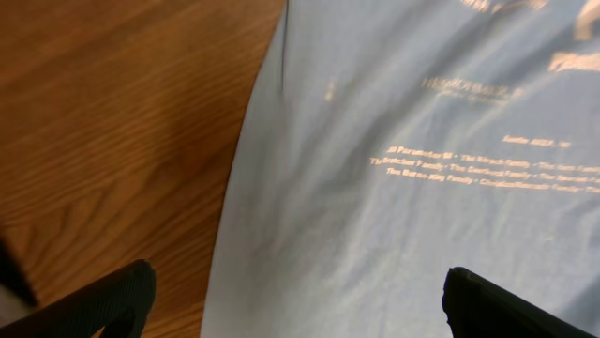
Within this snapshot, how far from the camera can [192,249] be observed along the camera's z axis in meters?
0.243

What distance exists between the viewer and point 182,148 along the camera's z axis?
22.1 centimetres

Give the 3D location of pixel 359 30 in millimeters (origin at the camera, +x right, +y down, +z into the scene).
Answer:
(40, -94, 205)

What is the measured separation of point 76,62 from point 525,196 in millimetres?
349

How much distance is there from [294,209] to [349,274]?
7.6 cm

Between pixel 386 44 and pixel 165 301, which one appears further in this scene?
pixel 165 301

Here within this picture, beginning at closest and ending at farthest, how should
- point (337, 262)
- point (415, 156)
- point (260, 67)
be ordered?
point (260, 67) < point (415, 156) < point (337, 262)

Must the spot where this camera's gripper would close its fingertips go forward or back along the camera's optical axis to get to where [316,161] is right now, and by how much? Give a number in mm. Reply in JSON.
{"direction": "forward", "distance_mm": 133}

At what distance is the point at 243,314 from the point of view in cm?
26.3

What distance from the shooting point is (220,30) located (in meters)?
0.201

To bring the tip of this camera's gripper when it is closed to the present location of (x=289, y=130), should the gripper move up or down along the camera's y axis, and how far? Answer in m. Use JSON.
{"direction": "up", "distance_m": 0.062}

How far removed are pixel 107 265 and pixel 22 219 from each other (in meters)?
0.069

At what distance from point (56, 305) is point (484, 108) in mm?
258

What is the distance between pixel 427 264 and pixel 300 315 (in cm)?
11.8

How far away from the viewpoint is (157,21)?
0.649 ft

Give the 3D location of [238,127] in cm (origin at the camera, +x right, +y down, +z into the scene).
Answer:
(-4.5, -3.1, 21.9)

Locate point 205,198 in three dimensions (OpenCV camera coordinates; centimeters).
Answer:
(-7.3, 2.2, 23.2)

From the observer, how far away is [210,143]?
0.221 metres

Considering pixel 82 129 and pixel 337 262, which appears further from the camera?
pixel 337 262

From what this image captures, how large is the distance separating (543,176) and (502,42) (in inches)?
4.45

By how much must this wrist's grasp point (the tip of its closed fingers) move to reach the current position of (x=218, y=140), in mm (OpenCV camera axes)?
(-59, -55, 125)

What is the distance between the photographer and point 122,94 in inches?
8.21

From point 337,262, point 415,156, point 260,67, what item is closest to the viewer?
point 260,67

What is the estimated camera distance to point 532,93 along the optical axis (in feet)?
0.731

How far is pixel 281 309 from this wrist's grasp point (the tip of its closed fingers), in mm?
190

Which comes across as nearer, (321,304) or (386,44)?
(386,44)

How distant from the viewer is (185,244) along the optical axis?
24.2 centimetres
